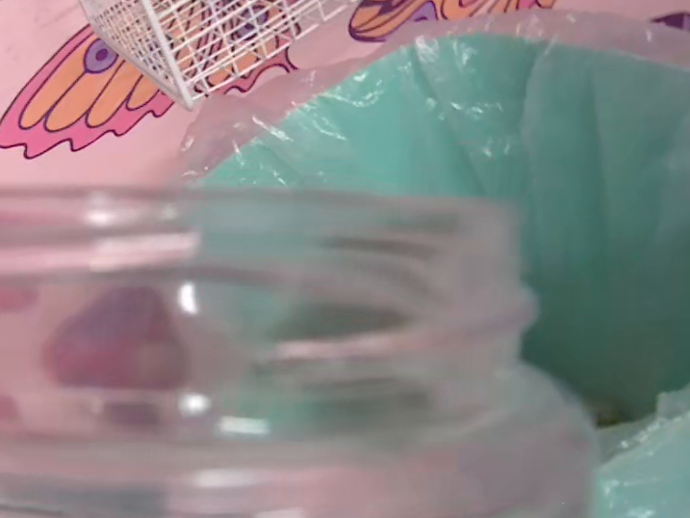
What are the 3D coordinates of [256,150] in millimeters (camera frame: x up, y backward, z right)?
(51, -324, -46)

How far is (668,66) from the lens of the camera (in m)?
0.286

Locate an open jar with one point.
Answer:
(158, 452)

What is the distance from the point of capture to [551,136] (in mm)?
339

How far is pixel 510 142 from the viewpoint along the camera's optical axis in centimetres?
35.5

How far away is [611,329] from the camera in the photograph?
1.240ft

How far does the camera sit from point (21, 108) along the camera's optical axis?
0.370 m

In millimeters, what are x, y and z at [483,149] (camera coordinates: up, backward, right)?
(53, -365, 64)

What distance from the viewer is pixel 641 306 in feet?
1.149

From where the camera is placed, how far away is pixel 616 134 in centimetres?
31.2

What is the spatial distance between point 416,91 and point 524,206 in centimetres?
7.8

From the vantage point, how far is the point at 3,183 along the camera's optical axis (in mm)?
379
